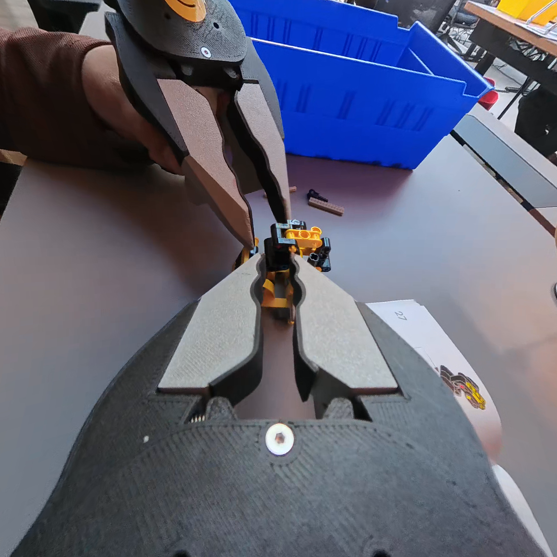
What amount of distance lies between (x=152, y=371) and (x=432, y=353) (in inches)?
7.13

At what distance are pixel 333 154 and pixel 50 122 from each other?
280mm

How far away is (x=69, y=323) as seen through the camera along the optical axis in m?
0.155

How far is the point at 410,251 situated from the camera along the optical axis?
0.244 metres

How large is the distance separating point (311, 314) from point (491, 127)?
2.057 ft

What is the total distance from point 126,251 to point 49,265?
1.98 inches

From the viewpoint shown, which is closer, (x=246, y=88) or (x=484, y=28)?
(x=246, y=88)

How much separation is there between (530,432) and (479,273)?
0.140 m

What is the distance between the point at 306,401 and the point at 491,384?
151 millimetres

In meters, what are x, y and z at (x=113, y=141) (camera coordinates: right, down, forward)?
(-0.146, -0.121, 0.208)

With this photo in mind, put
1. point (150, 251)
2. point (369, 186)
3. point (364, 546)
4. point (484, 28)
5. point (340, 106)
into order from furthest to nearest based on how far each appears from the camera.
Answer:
point (484, 28) → point (369, 186) → point (340, 106) → point (150, 251) → point (364, 546)

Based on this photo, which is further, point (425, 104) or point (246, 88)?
point (425, 104)

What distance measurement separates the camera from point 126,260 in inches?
7.29

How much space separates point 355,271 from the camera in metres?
0.219

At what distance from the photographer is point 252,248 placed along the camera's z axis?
15.7 centimetres

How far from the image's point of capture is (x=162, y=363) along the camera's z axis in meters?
0.070

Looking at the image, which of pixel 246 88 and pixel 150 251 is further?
pixel 150 251

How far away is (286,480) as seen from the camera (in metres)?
0.044

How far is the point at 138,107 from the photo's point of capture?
0.410ft

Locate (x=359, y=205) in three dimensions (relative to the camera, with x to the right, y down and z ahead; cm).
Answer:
(9.3, -8.4, 26.9)

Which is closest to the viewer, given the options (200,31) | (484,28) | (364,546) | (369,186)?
(364,546)

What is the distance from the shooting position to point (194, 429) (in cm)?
5.1

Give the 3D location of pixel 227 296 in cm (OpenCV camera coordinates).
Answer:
(-2.1, 0.7, 9.8)
